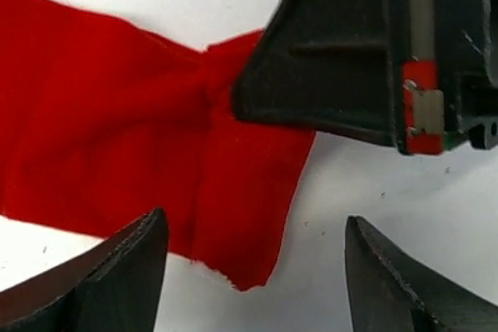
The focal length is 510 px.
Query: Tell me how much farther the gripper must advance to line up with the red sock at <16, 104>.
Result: Around 5.0 centimetres to go.
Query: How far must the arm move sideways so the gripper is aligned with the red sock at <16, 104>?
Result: I'd say 8.8 centimetres left.
